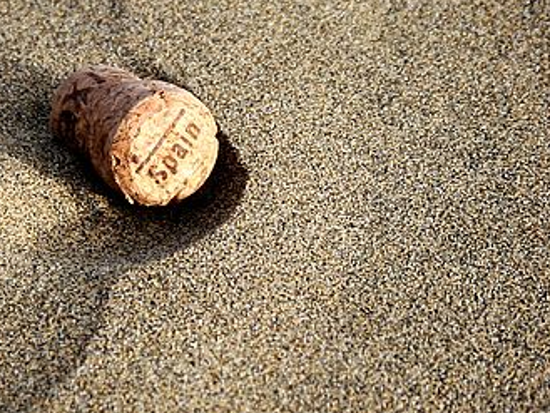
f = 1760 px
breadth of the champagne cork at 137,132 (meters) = 0.03
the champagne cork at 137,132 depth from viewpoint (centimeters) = 42
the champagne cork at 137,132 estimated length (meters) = 0.04
